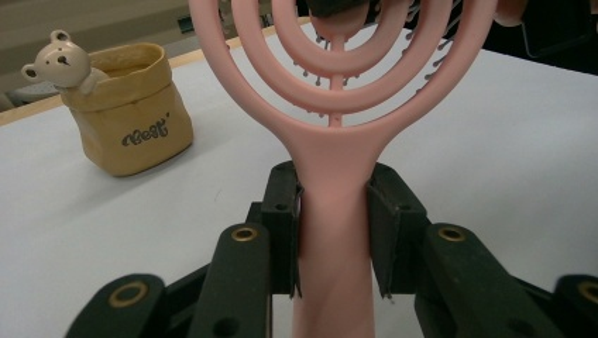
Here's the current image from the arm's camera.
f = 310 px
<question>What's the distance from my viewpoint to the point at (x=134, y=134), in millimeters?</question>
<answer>223 mm</answer>
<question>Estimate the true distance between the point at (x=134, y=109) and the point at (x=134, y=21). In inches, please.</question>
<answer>52.4 in</answer>
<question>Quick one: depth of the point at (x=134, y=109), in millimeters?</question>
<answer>215 mm</answer>
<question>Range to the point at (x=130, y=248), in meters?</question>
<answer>0.193 m</answer>
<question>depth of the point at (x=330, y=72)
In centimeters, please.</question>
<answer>7.8 cm</answer>
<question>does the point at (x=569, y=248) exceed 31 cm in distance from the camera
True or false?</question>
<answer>False</answer>
